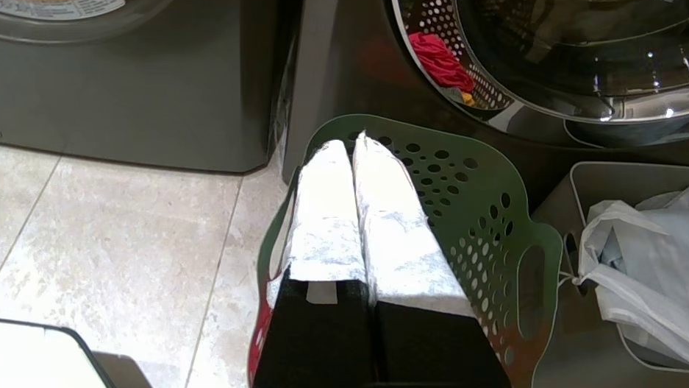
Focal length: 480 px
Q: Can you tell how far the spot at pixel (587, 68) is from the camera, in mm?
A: 544 mm
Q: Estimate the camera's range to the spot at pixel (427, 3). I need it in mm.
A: 487 mm
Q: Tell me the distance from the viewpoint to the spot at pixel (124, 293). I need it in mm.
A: 727 mm
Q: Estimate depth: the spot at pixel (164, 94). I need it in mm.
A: 673 mm
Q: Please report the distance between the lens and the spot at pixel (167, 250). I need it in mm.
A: 775 mm
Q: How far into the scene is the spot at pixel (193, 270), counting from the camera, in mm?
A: 765 mm
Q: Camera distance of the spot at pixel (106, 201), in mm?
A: 797 mm
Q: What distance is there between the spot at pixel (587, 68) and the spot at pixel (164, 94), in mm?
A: 553 mm
